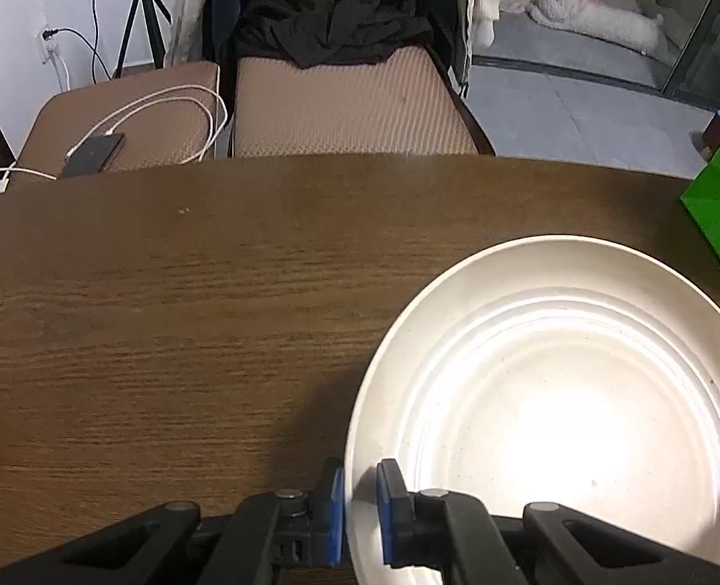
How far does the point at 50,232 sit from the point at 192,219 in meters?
0.104

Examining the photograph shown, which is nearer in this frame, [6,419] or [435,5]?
[6,419]

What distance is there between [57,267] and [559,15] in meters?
2.464

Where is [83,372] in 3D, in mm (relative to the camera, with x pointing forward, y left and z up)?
(242, 150, -40)

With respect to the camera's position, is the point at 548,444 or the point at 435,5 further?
the point at 435,5

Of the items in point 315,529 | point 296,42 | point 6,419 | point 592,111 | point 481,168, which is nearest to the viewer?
point 315,529

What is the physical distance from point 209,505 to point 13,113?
3.600 ft

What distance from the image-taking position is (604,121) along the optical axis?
1659mm

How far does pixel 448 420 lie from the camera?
182mm

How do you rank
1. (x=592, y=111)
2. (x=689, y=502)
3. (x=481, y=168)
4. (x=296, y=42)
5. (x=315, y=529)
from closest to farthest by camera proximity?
1. (x=315, y=529)
2. (x=689, y=502)
3. (x=481, y=168)
4. (x=296, y=42)
5. (x=592, y=111)

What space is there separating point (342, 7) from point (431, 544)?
0.938 metres

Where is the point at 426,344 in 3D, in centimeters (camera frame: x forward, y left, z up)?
(18.4, -2.4, -1.9)

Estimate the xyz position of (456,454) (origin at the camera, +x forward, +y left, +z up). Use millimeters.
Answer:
(178, -36, -60)

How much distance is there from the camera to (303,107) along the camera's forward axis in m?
0.770

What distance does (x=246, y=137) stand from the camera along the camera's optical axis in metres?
0.735

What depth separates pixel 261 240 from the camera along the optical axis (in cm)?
29.7

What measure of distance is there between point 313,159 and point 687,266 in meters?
0.284

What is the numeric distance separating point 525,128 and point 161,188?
149.9 cm

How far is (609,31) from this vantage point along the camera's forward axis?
80.27 inches

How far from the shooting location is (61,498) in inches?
8.04

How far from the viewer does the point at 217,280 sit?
10.99 inches

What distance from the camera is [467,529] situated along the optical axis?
0.084m

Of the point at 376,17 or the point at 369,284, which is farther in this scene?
the point at 376,17
